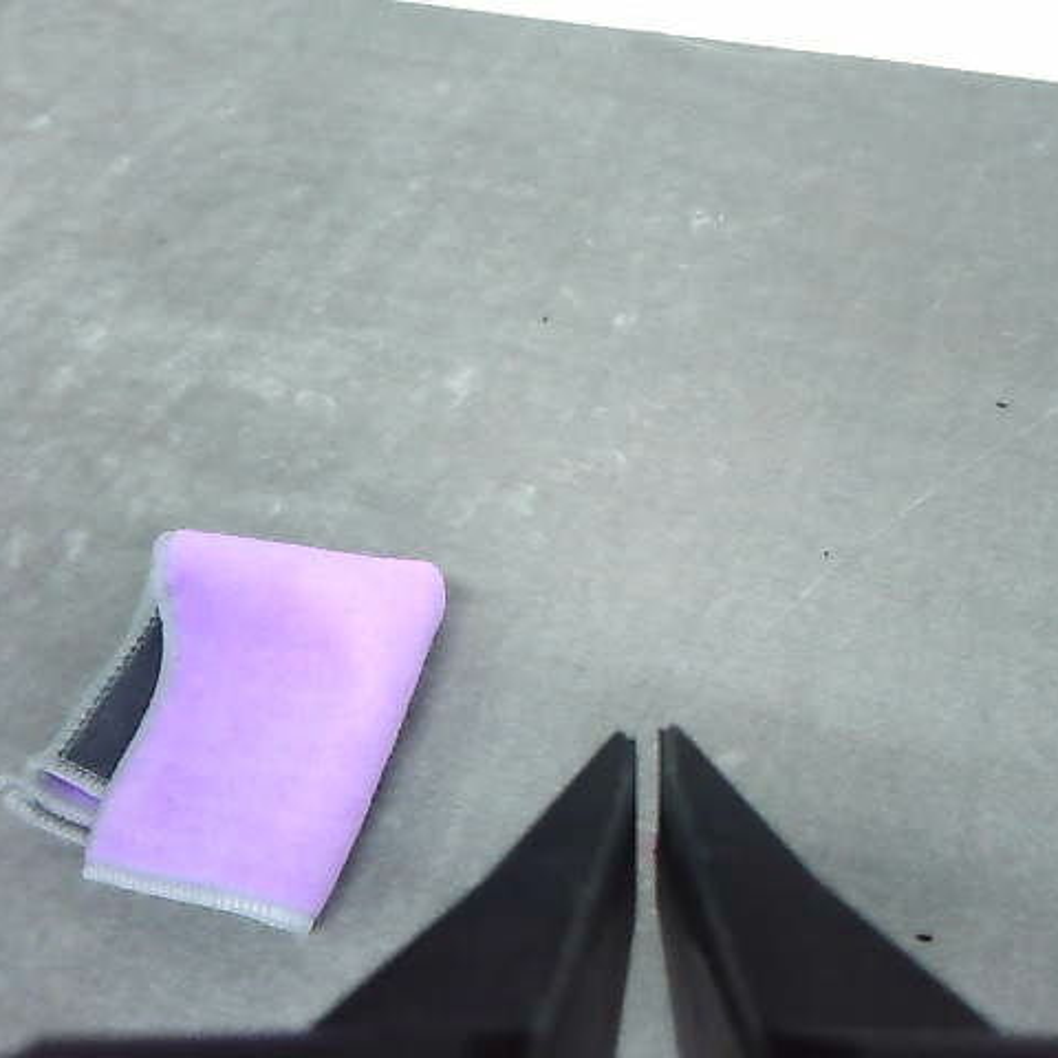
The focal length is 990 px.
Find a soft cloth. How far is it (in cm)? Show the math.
Position in the image: (212, 772)
Opposite edges: (145, 891), (282, 544)
Size in pixels = √((282 − 145)² + (891 − 544)²) = 373 px
Actual size ≈ 12.5 cm
Distance from the camera = focal length × actual size / size in pixels = 990 × 12.5 / 373 = 33.2 cm
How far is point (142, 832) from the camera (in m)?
0.335
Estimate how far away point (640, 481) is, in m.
0.439
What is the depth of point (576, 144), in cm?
59.6
